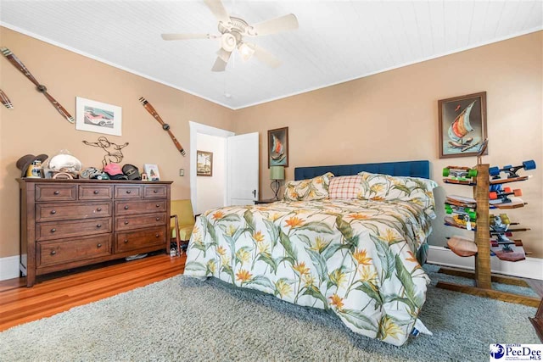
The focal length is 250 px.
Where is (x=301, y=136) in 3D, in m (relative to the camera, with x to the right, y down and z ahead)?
(0.52, -0.78, 4.36)

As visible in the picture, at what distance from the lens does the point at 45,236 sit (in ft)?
8.14

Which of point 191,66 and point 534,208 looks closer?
point 534,208

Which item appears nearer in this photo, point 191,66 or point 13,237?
point 13,237

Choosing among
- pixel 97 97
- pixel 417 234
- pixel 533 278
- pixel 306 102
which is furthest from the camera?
pixel 306 102

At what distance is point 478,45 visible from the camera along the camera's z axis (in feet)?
9.60

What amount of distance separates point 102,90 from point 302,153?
3.04m

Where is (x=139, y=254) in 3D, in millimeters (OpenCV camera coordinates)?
(-1731, 969, 3285)

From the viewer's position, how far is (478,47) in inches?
116

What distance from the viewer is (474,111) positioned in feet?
9.63

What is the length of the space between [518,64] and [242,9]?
3.01 metres

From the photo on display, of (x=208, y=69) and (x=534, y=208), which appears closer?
(x=534, y=208)

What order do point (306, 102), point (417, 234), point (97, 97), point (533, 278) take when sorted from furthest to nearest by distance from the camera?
point (306, 102)
point (97, 97)
point (533, 278)
point (417, 234)

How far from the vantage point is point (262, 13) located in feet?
7.86

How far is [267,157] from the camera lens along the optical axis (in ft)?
15.7

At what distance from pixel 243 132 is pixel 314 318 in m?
3.98

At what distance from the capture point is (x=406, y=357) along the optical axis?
1.34m

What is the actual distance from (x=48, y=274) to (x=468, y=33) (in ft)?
17.2

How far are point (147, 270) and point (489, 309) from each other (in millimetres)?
3181

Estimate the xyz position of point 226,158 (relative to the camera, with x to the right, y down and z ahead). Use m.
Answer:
(-0.94, -0.48, 5.21)

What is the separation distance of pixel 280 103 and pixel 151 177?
255 centimetres

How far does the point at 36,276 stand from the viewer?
252 cm

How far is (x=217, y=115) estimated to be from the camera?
16.1 ft
